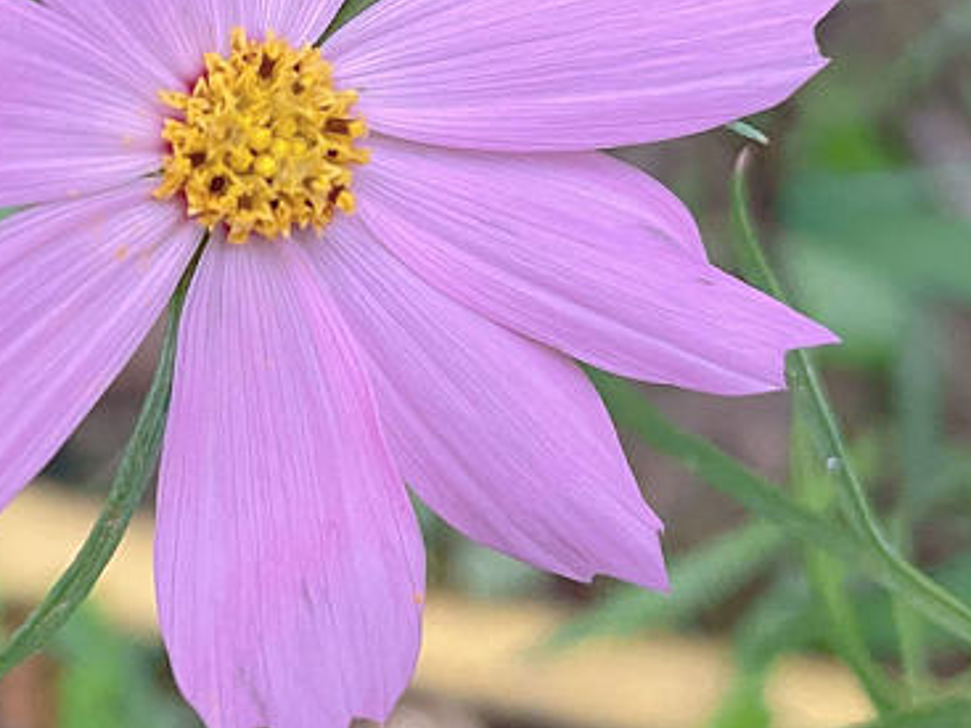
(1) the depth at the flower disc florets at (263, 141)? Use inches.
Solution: 6.9 inches
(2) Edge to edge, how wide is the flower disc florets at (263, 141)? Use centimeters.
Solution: 1.2 centimeters
